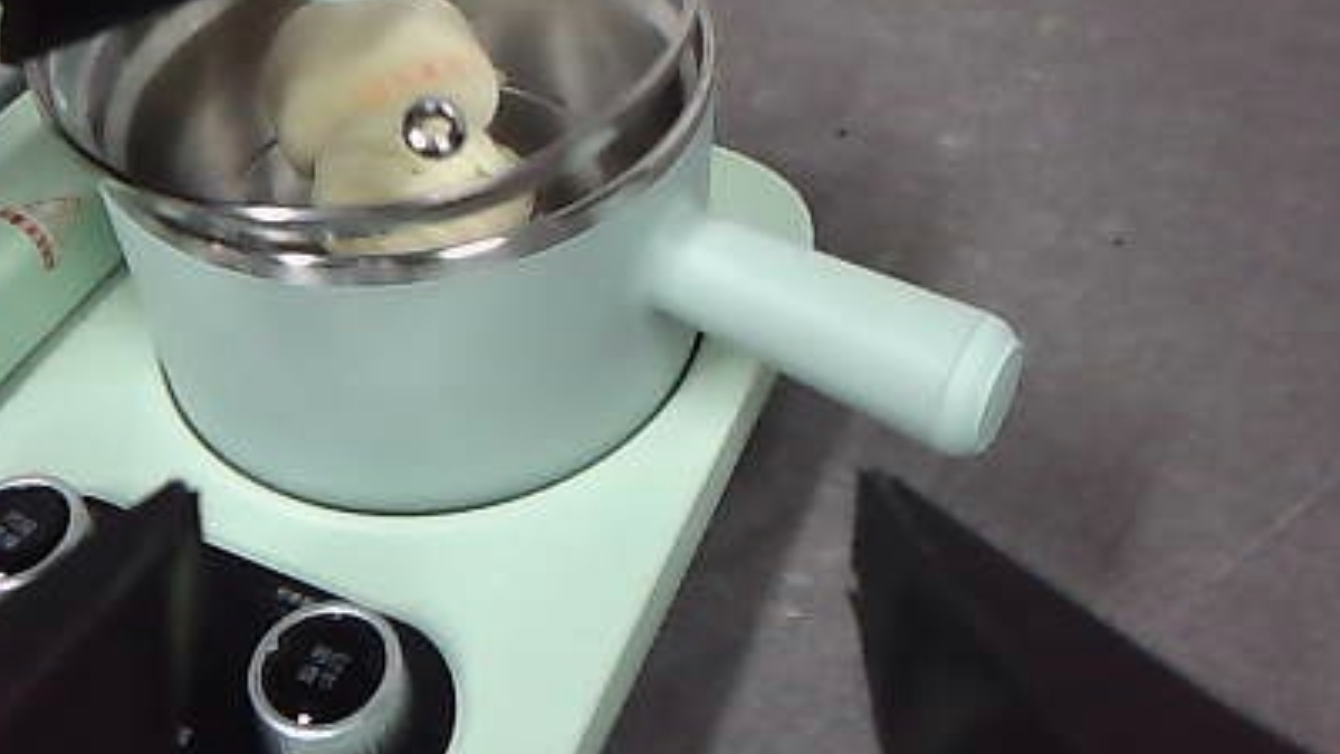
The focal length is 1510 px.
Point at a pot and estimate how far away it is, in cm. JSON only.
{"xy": [420, 380], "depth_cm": 34.0}
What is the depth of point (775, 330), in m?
0.331
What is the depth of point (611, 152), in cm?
33.4
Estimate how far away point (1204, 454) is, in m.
0.439
